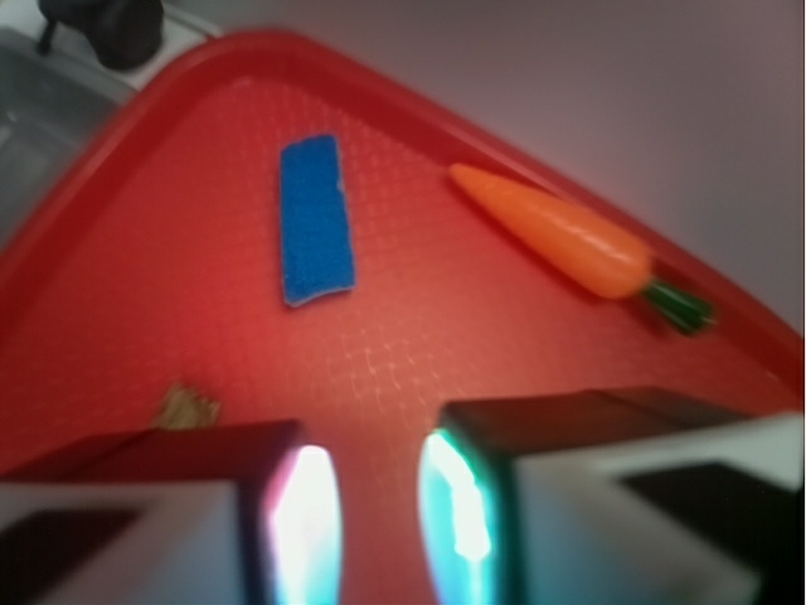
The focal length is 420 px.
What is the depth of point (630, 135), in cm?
21.5
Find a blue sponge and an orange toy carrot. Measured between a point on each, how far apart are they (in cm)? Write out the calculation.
Blue sponge: at (315, 227), depth ≈ 17.7 cm
Orange toy carrot: at (600, 255), depth ≈ 17.4 cm
Difference in the image plane ≈ 12.2 cm
Depth difference = 17.7 - 17.4 = 0.3 cm
Straight-line distance = sqrt(difference in the image plane^2 + depth difference^2) = sqrt(12.2^2 + 0.3^2) = 12.2 cm
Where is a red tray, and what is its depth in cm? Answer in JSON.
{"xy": [141, 276], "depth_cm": 17.3}
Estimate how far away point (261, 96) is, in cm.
19.8
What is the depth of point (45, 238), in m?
0.162
